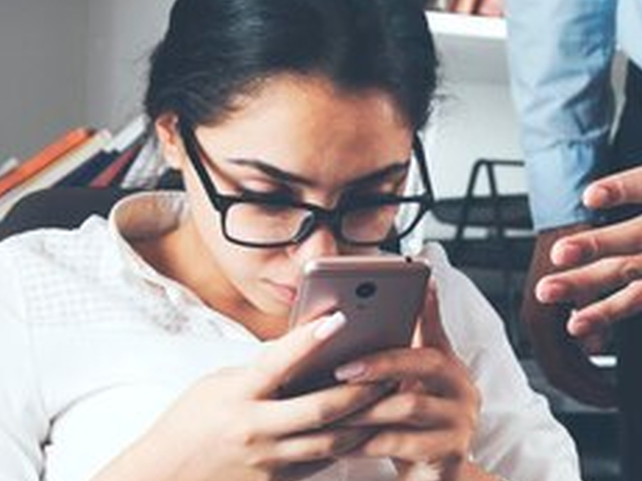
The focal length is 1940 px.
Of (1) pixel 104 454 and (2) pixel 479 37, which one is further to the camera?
(2) pixel 479 37

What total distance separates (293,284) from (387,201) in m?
0.10

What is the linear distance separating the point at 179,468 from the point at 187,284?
30cm

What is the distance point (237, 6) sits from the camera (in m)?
1.60

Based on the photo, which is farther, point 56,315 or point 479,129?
point 479,129

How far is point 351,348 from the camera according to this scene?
1.37 m

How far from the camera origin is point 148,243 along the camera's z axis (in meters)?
1.65

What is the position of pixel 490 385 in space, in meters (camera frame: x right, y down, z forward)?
(0.14, 0.12, 1.63)

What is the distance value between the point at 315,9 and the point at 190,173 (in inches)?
6.6

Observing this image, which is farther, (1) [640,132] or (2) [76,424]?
(1) [640,132]

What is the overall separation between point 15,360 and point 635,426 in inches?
25.0

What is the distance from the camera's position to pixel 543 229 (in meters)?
1.99

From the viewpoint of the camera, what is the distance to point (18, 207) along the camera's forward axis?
1.75 meters

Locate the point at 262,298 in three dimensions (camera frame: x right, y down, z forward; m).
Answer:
(-0.05, 0.05, 1.56)

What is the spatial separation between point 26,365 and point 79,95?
1393mm

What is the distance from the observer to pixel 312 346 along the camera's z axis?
1.34 meters

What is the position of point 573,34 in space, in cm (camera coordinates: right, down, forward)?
(26, -21, 202)

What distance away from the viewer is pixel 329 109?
5.06ft

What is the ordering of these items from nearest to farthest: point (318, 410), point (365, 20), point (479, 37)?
point (318, 410)
point (365, 20)
point (479, 37)

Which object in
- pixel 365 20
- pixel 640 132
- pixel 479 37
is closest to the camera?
pixel 365 20

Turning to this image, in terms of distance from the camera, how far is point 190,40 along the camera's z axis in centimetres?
162

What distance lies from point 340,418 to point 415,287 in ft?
0.35

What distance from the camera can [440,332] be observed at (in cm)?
143
